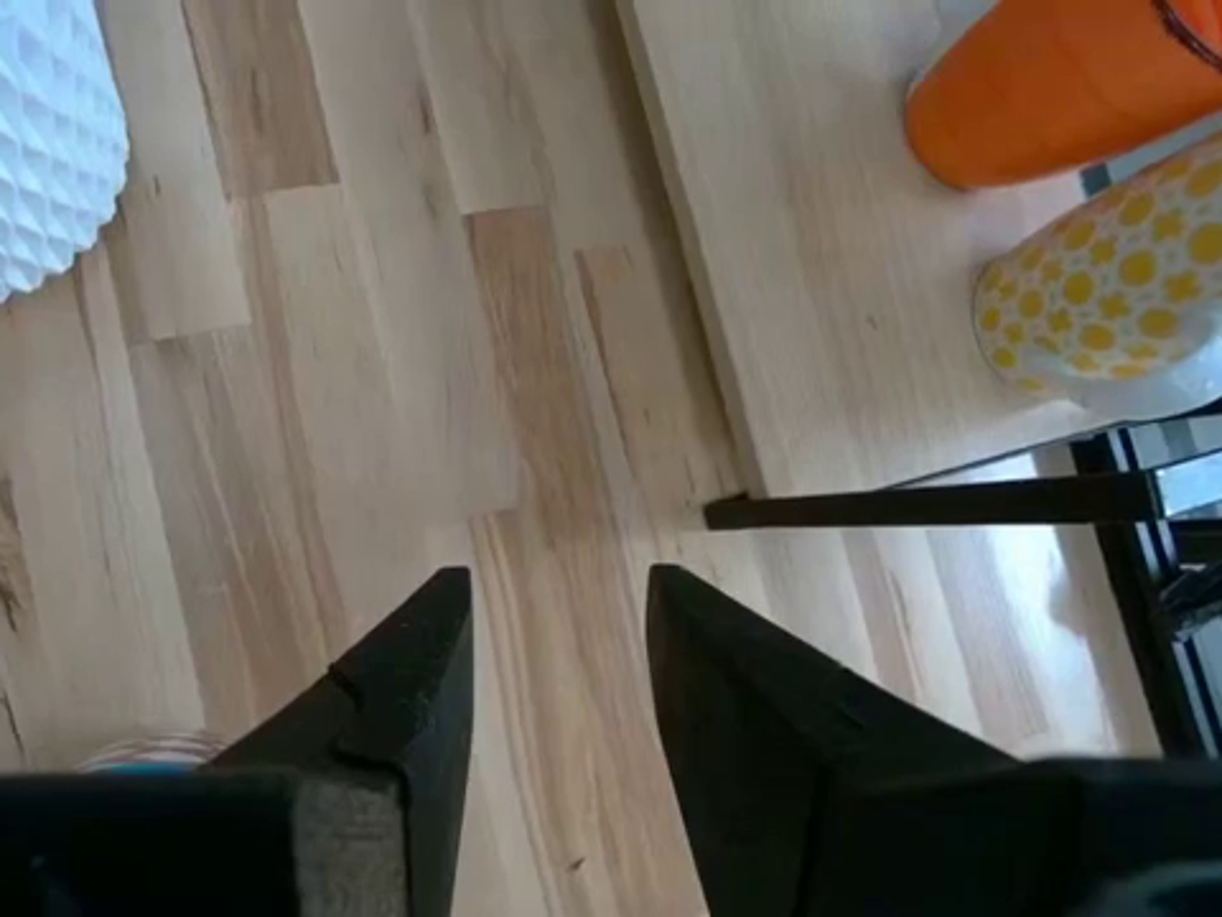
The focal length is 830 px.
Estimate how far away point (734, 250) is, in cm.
31.1
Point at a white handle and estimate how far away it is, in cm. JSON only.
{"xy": [1157, 396], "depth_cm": 28.7}
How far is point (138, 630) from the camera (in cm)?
27.9
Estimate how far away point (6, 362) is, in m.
0.280
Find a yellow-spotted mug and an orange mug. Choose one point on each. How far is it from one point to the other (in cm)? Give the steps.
Yellow-spotted mug: pixel (1134, 304), depth ≈ 26.9 cm
Orange mug: pixel (1073, 77), depth ≈ 26.4 cm
Difference in the image plane ≈ 7.6 cm
Depth difference = 26.9 - 26.4 = 0.5 cm
Distance = sqrt(difference in the image plane^2 + depth difference^2) = sqrt(7.6^2 + 0.5^2) = 7.6 cm
